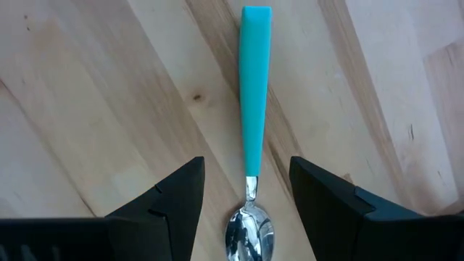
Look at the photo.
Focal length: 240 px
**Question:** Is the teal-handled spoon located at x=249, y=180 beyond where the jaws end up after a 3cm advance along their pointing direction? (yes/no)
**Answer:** Yes

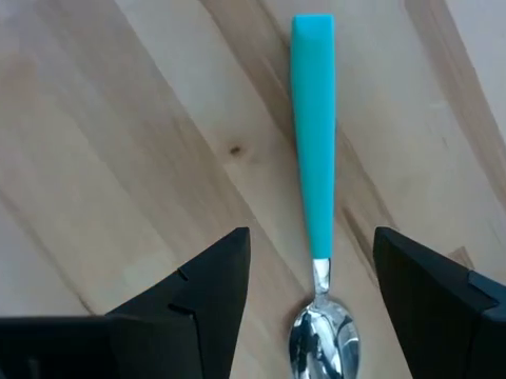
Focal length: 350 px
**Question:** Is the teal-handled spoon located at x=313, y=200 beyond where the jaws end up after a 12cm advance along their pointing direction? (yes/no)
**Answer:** No

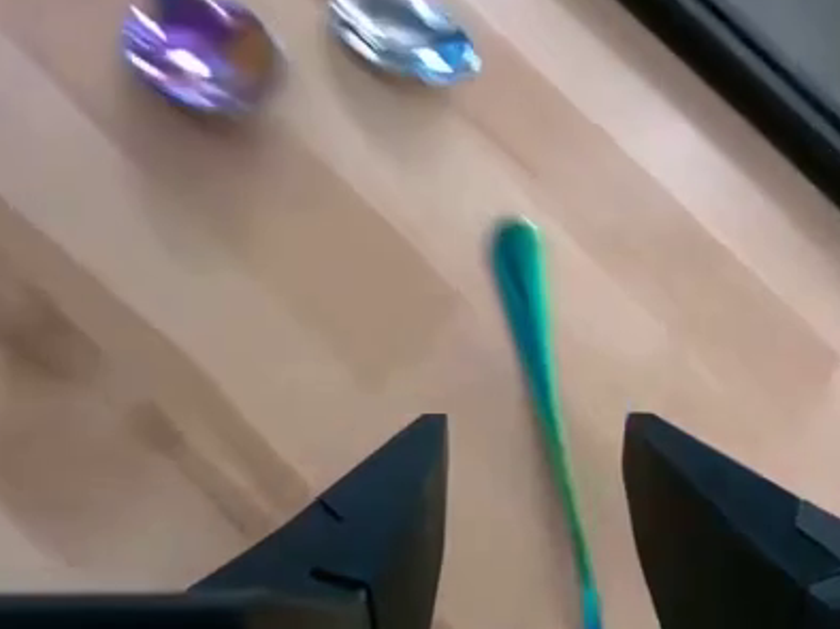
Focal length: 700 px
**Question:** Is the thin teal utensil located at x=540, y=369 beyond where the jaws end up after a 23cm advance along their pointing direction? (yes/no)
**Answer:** No

